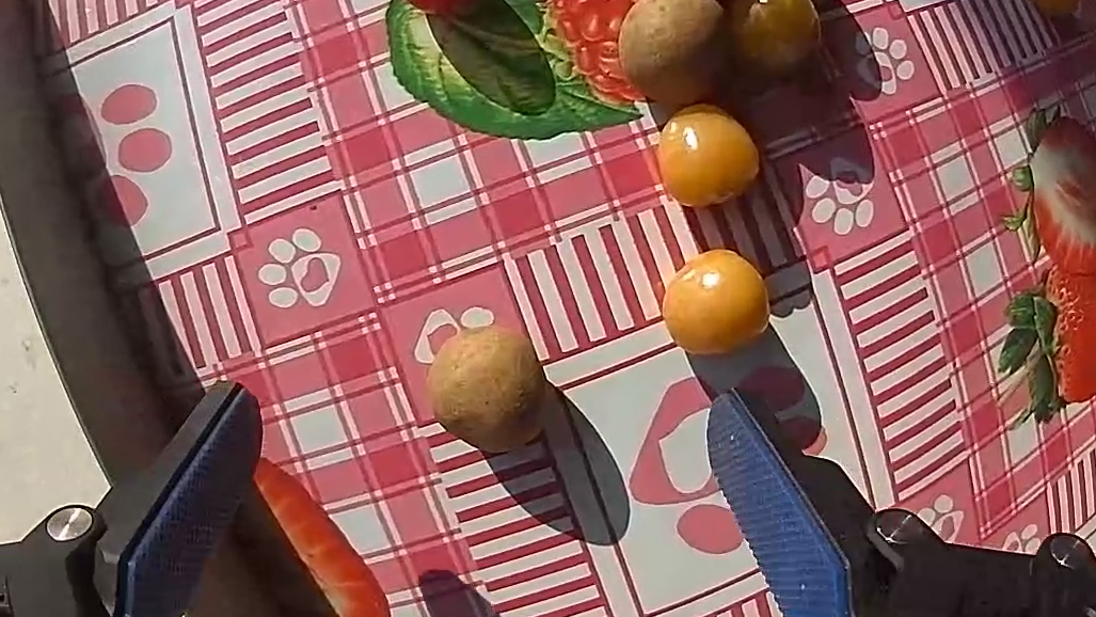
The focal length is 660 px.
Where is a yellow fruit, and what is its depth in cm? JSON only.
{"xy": [714, 303], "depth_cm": 12.4}
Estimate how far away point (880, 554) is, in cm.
6.2
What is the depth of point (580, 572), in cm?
13.4
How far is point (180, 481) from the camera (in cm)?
8.1
